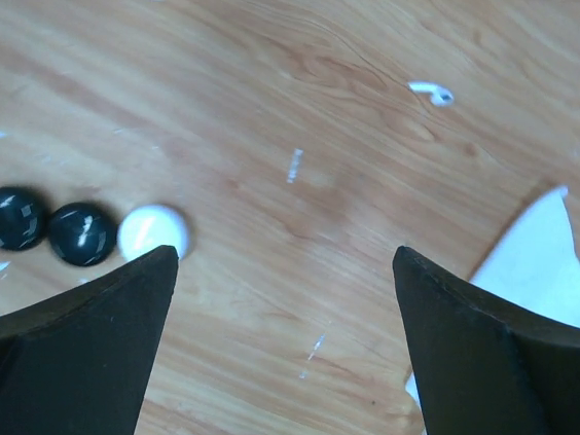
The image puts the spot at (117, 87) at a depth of 292 millimeters.
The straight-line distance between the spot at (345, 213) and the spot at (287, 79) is 109 millimeters.
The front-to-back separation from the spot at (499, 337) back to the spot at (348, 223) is 238 millimeters.
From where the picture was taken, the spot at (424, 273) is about 115 millimeters away.
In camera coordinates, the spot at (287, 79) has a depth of 292 millimeters.
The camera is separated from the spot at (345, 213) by 309 millimeters.
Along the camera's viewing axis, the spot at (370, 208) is 308 millimeters out.
